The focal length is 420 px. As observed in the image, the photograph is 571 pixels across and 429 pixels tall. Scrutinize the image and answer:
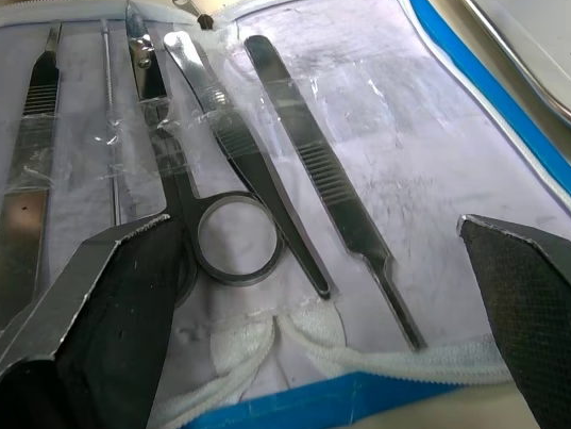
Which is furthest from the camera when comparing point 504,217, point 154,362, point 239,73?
point 239,73

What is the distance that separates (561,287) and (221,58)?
5.04 inches

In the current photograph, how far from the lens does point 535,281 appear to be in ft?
0.235

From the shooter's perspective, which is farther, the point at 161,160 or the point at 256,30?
the point at 256,30

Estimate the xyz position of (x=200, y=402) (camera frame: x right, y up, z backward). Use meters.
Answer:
(-0.017, -0.037, -0.082)

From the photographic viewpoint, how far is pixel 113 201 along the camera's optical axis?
0.111 meters

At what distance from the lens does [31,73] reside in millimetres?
145

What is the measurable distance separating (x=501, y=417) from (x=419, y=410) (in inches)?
0.61

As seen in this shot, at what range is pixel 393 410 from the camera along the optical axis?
0.083 meters

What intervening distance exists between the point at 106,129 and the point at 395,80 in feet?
0.313

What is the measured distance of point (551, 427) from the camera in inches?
2.76

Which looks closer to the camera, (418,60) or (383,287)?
(383,287)

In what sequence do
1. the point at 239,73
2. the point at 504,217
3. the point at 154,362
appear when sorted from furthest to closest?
1. the point at 239,73
2. the point at 504,217
3. the point at 154,362

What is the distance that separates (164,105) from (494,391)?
11.9 cm

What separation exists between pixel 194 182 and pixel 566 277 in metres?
0.087

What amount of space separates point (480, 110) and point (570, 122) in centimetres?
2.9

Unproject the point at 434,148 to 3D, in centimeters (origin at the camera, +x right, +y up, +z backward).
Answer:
(4.3, 1.9, -12.1)

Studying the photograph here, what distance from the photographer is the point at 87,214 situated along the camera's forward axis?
109 mm

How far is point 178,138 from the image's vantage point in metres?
0.125

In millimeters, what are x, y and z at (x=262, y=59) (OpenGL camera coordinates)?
(-8, 56, -149)

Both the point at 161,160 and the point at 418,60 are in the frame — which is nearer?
the point at 161,160

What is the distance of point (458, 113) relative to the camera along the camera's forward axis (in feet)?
0.424

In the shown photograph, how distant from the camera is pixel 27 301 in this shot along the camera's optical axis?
94 mm
